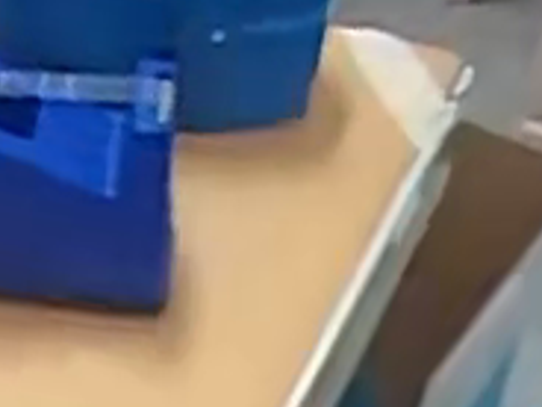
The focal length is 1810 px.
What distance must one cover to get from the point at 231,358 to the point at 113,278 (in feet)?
0.776

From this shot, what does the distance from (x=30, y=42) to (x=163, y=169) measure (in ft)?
0.465

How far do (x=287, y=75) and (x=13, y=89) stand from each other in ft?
0.443

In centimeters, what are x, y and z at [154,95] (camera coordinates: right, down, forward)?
(-3.6, -3.4, 56.5)

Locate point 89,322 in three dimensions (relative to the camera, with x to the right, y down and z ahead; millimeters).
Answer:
(-59, 39, 584)

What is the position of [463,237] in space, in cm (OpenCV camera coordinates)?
(9.7, 1.7, 93.6)

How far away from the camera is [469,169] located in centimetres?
92.0

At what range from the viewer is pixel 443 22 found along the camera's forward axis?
7.239 feet

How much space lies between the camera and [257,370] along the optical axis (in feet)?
2.758

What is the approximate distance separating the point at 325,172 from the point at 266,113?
66 millimetres

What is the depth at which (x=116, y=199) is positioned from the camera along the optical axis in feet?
1.868

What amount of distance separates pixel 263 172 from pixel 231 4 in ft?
0.282

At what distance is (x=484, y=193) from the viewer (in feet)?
3.072

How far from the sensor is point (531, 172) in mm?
953

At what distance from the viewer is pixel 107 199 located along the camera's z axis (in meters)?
0.568

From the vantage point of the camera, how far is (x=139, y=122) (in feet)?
1.828

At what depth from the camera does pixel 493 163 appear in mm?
939
